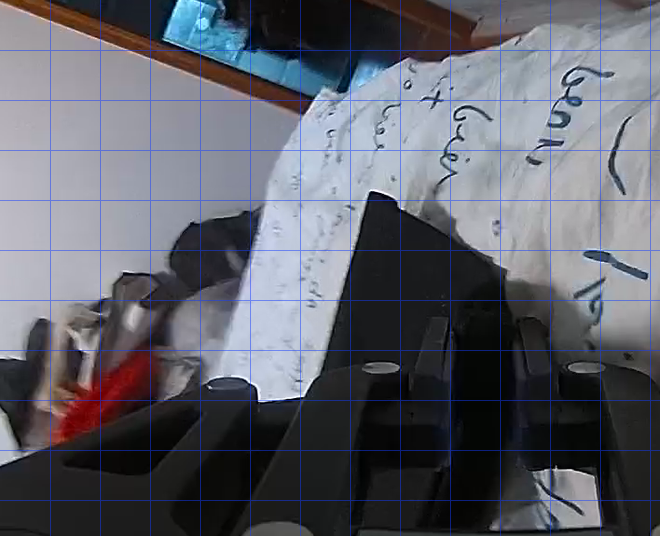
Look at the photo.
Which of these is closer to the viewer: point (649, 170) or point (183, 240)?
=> Point (649, 170).
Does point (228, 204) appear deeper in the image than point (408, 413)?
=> Yes.
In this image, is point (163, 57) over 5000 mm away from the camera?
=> No.
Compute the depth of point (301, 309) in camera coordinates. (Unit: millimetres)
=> Roughly 410 mm.
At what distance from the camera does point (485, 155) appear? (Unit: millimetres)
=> Roughly 197 mm.
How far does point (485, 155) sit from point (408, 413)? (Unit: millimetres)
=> Roughly 121 mm.
